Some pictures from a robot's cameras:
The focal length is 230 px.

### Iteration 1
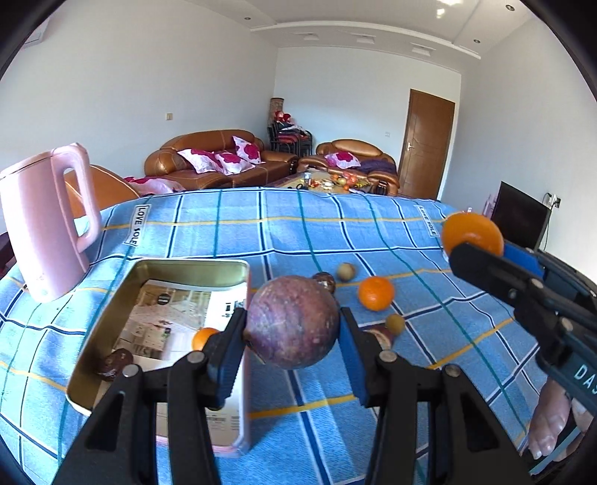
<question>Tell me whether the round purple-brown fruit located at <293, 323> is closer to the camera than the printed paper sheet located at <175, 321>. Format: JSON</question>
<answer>{"answer": true}</answer>
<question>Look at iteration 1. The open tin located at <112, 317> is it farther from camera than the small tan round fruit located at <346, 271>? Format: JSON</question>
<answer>{"answer": false}</answer>

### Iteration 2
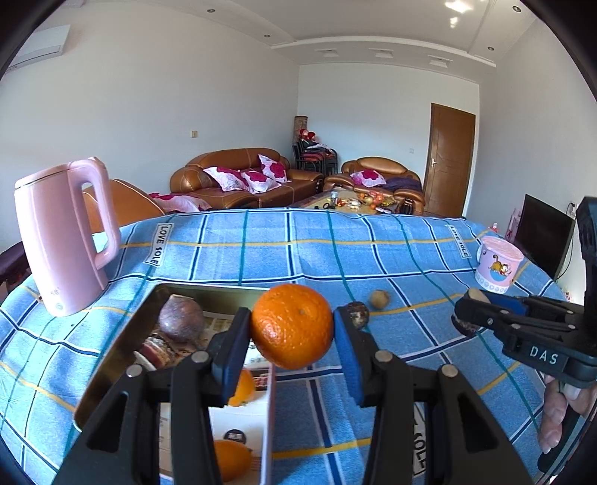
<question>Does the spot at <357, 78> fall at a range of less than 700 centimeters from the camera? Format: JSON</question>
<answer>{"answer": true}</answer>
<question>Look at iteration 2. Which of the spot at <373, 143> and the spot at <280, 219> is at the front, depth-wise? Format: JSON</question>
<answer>{"answer": "spot at <280, 219>"}</answer>
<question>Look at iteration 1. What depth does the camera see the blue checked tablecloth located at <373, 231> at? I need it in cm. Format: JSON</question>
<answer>{"answer_cm": 43.8}</answer>
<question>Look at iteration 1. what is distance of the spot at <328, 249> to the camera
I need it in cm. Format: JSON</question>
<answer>{"answer_cm": 38.2}</answer>
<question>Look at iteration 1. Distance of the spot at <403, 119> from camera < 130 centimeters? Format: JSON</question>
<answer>{"answer": false}</answer>
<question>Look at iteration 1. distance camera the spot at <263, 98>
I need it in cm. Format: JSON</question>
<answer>{"answer_cm": 349.8}</answer>
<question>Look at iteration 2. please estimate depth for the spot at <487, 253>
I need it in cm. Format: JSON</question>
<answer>{"answer_cm": 31.1}</answer>
